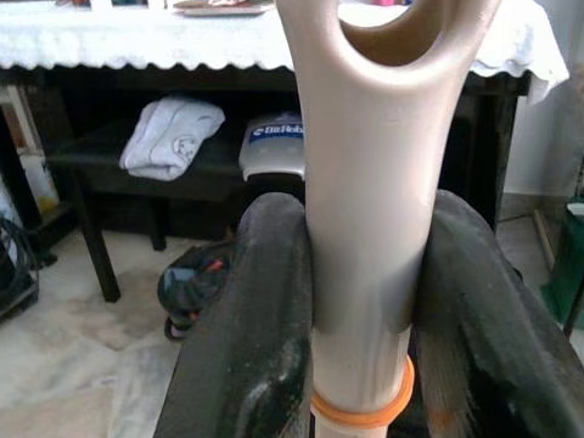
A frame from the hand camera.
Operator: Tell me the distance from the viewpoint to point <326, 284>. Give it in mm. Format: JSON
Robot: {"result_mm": 85}
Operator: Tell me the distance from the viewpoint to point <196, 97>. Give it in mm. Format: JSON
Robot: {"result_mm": 1089}
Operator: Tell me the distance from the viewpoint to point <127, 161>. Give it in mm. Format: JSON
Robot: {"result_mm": 1006}
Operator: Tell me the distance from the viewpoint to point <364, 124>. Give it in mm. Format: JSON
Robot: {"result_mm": 64}
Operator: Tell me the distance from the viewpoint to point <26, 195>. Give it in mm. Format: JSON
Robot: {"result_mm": 1384}
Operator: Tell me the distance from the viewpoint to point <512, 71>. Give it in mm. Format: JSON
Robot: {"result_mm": 818}
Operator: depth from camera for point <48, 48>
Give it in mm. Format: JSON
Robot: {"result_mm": 1047}
